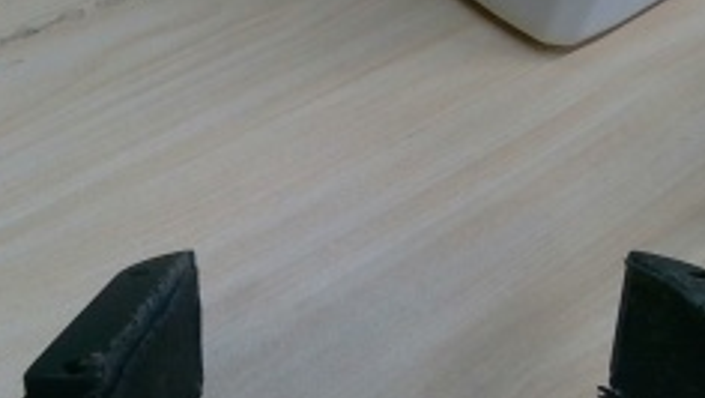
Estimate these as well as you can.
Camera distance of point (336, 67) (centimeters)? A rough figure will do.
21 centimeters.

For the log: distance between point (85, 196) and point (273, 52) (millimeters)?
74 millimeters.

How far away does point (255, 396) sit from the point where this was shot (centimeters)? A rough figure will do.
14 centimeters.

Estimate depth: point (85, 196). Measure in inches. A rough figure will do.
7 inches.

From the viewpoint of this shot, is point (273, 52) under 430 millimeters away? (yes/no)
Yes.

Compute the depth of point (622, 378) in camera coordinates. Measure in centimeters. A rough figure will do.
10 centimeters.

